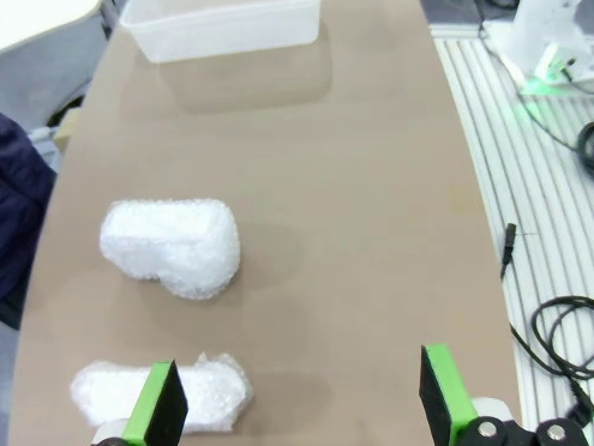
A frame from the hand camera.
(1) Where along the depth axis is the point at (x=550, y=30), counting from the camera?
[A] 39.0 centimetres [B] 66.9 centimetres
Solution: B
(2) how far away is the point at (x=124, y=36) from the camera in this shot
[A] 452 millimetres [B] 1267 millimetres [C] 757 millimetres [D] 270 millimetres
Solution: C
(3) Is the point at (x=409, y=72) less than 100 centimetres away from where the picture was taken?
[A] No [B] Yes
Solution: B
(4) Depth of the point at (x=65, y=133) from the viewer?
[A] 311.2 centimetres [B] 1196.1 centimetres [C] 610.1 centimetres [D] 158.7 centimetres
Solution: D
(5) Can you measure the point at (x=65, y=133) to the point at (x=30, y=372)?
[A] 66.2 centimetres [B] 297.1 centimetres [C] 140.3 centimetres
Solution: C
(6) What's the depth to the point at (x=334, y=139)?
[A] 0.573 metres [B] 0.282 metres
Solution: A
